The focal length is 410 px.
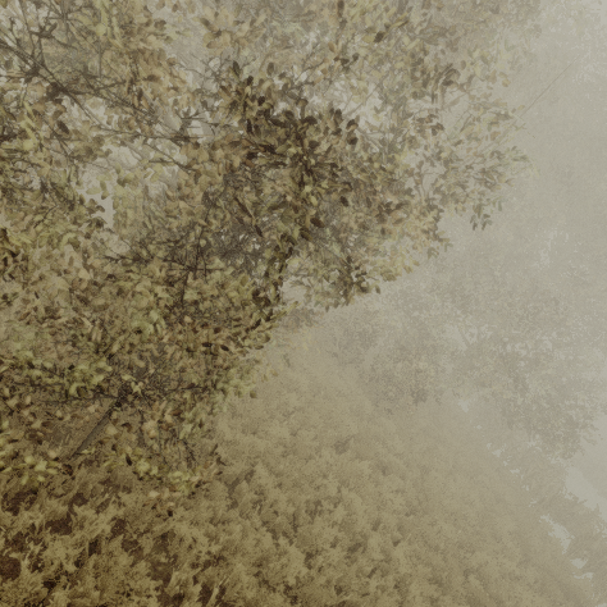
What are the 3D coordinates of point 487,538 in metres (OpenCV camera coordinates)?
(5.05, 6.44, 10.66)

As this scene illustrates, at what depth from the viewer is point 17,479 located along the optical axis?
16.2 feet

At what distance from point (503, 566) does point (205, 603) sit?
26.9 feet

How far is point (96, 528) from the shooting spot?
5038 millimetres

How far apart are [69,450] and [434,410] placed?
14.7 m

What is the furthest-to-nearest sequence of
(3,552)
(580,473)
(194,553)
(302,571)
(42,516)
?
1. (580,473)
2. (302,571)
3. (194,553)
4. (42,516)
5. (3,552)

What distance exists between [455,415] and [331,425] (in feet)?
36.0

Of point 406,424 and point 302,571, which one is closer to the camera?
point 302,571

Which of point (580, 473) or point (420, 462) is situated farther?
point (580, 473)

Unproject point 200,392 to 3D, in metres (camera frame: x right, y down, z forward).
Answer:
(-1.28, 1.14, 5.28)

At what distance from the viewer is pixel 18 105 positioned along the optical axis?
356 cm

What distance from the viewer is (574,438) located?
16842 millimetres

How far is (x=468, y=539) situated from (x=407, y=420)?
4475mm

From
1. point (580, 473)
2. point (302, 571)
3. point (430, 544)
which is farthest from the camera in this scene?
point (580, 473)

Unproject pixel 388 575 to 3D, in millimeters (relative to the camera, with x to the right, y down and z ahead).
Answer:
(1590, 5033, 7310)

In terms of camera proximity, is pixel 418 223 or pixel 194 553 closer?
pixel 418 223

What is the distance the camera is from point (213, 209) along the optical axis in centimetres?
433

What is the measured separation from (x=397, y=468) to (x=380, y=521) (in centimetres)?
225

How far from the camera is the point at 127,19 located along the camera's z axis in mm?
3947

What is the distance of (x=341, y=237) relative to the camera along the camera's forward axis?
5.00 meters

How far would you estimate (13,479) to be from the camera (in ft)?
16.7

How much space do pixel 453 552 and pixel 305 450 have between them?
13.9 ft

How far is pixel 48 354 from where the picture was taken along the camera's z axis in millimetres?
4291
